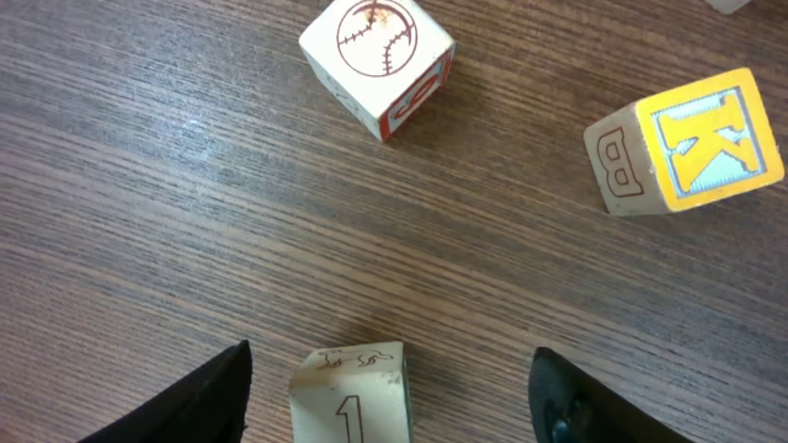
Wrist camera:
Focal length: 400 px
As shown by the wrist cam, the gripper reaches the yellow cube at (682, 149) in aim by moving up.
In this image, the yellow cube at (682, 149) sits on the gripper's right.
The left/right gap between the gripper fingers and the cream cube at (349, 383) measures 10 millimetres to the left.
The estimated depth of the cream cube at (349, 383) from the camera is 101 millimetres.
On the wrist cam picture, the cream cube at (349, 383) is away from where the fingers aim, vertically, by 9 millimetres down.
